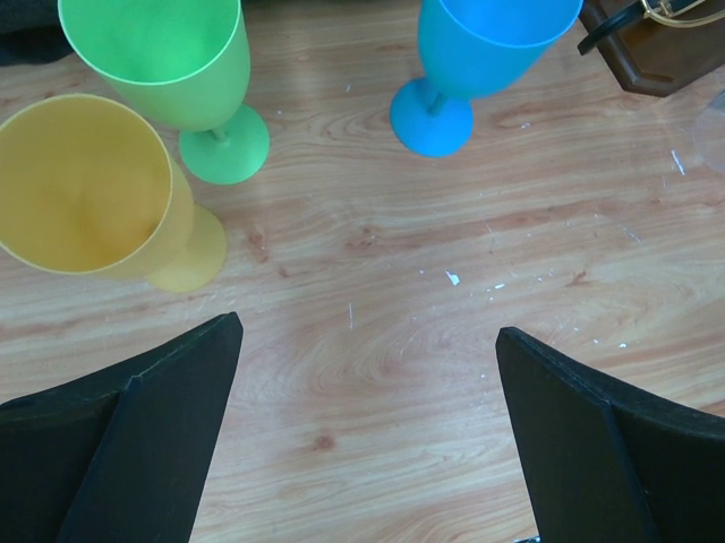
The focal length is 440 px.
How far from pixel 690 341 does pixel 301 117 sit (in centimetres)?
40.6

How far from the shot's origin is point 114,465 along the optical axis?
0.079 meters

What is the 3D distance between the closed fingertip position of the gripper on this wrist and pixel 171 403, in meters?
0.067

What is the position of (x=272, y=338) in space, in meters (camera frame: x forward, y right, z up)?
(0.360, -0.079, -0.052)

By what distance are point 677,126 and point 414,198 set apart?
27.6cm

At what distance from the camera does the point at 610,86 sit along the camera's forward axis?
0.422 meters

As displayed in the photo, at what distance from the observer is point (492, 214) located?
0.394 m

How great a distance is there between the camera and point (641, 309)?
1.312 ft

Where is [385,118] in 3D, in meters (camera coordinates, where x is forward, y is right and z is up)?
(0.393, 0.014, 0.140)

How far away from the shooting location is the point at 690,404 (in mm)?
395

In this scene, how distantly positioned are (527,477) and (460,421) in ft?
0.862

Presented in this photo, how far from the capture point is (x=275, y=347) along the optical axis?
1.181ft

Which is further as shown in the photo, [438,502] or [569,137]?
[569,137]

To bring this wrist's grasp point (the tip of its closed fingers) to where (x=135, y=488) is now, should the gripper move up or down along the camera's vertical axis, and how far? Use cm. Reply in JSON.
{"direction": "down", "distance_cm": 2.3}

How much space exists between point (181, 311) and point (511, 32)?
0.318 metres

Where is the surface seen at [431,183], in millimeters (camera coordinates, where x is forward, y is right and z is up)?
(390, 54, 81)

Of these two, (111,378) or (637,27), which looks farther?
(637,27)

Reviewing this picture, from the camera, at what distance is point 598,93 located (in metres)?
0.420

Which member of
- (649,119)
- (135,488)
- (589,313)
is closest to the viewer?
(135,488)

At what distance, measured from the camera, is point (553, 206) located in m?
0.401

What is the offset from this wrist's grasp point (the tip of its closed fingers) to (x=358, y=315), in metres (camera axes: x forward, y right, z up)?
(0.221, -0.008, -0.014)

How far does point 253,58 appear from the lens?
38.4 centimetres

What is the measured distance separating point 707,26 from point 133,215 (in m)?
0.549

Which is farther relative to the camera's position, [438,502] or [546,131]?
[546,131]

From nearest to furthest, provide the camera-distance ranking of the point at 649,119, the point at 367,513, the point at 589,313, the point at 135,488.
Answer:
the point at 135,488
the point at 367,513
the point at 589,313
the point at 649,119

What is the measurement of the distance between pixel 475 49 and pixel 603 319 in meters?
0.273

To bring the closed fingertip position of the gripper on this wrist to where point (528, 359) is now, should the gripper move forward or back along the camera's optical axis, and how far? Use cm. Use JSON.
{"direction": "back", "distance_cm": 2.9}
